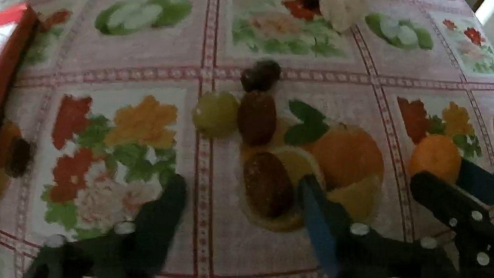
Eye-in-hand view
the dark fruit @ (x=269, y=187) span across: 2.3 centimetres
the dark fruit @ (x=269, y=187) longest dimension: 3.2 centimetres
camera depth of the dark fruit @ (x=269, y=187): 11.1 centimetres
